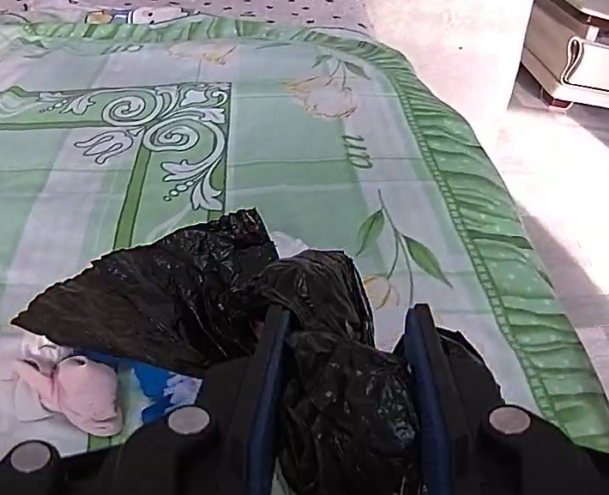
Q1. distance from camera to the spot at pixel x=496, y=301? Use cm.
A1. Depth: 41.7 centimeters.

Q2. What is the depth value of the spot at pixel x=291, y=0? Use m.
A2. Around 1.128 meters.

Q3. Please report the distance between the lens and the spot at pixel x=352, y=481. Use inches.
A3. Estimated at 3.7 inches.

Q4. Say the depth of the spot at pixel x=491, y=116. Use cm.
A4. That's 139.7 centimeters.

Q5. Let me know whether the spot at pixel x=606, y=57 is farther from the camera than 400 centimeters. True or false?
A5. False

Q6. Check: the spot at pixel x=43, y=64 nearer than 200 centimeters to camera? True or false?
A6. True

